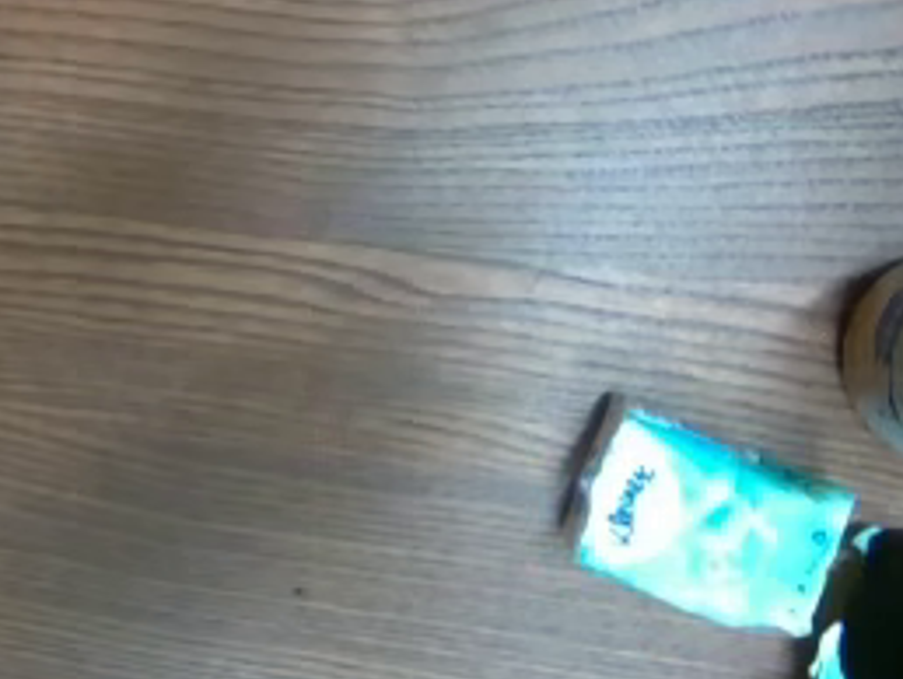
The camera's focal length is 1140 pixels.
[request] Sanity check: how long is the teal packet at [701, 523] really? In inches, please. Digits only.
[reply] 3.1
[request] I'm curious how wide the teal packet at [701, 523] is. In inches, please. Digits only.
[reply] 2.0
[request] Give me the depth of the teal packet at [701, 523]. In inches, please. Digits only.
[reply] 13.5
